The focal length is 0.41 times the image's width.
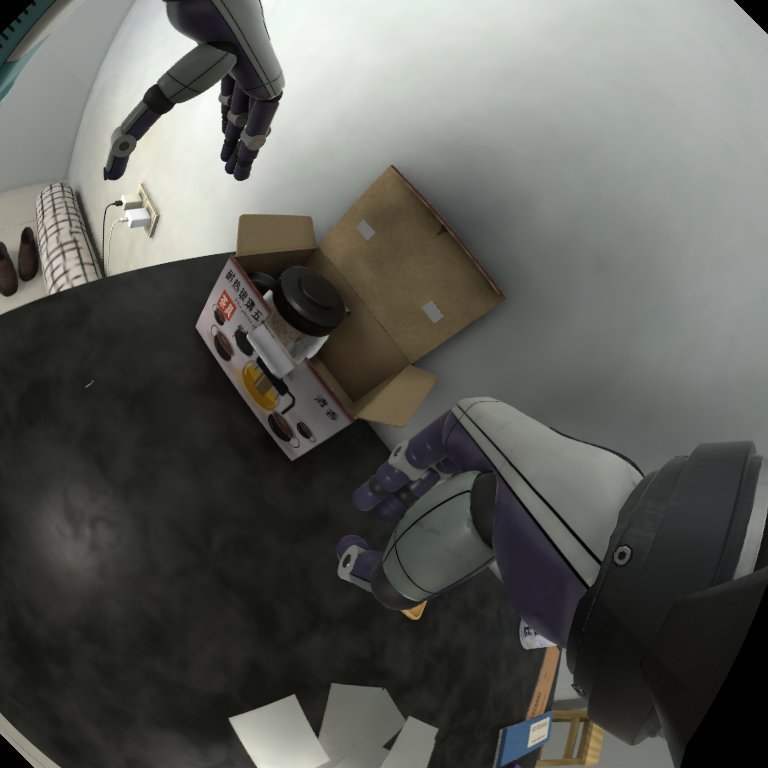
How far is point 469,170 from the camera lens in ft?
0.940

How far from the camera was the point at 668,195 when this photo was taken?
0.195 metres

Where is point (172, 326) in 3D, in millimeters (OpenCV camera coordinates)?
(-253, -69, 311)

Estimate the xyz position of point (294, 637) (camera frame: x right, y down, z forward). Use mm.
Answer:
(-90, 256, 234)

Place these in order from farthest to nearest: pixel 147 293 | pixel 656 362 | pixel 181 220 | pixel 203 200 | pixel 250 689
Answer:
pixel 181 220
pixel 203 200
pixel 147 293
pixel 656 362
pixel 250 689

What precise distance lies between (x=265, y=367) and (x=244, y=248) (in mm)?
127

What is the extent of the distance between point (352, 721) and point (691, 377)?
56.7cm

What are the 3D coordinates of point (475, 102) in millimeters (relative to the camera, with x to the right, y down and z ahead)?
(104, -321, 244)

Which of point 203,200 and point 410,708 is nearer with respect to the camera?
point 410,708

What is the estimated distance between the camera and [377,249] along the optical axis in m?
0.358

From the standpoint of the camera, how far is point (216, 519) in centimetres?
25.3

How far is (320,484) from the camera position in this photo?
0.362 metres

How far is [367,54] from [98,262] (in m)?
1.182

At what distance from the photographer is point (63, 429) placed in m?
0.174

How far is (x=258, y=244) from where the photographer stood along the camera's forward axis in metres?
0.296

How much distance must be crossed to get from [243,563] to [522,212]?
1.521 feet

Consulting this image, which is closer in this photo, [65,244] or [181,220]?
[181,220]

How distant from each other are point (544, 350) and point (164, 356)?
43.7 cm

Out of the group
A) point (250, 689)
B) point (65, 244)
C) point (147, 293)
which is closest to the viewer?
point (250, 689)

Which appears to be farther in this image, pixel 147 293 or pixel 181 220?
pixel 181 220

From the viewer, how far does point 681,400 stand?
0.270 m

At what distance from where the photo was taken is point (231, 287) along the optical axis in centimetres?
28.4

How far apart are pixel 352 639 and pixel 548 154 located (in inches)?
22.84
